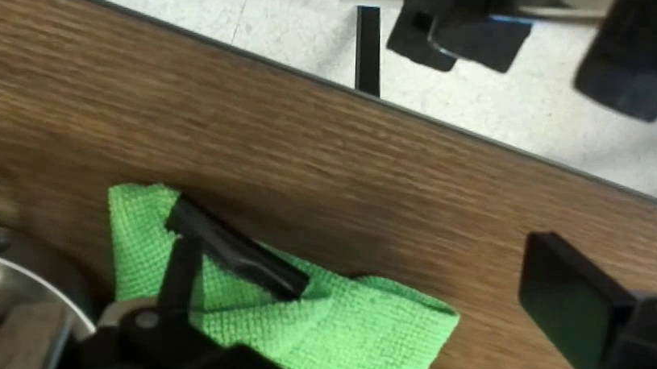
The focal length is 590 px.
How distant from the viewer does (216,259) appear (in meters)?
0.189

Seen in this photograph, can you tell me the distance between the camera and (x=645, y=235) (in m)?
0.221

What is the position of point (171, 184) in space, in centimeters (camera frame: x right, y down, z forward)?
(-5.1, 0.0, 18.7)

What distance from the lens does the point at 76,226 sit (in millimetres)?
185

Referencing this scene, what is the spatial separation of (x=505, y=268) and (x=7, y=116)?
0.568 feet

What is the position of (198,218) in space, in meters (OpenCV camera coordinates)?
(-0.041, 0.011, 0.185)

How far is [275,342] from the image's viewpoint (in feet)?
0.637

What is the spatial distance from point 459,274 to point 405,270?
0.020 metres

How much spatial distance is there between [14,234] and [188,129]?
65 millimetres

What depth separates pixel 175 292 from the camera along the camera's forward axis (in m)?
0.121

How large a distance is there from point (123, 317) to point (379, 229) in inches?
4.27

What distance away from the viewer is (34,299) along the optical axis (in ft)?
0.610

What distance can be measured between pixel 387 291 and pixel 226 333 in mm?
57

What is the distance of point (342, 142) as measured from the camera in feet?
0.629

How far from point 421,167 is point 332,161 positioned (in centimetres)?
3.0

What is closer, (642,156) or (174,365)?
(174,365)

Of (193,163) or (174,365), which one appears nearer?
(174,365)

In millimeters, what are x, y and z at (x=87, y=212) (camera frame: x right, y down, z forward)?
(-78, 9, 184)

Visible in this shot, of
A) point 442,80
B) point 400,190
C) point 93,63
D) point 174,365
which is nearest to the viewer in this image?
point 174,365

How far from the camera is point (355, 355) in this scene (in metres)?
0.212

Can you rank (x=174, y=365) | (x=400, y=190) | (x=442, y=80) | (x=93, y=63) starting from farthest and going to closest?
(x=442, y=80), (x=400, y=190), (x=93, y=63), (x=174, y=365)

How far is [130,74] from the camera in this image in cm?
17.4

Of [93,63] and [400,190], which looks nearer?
[93,63]
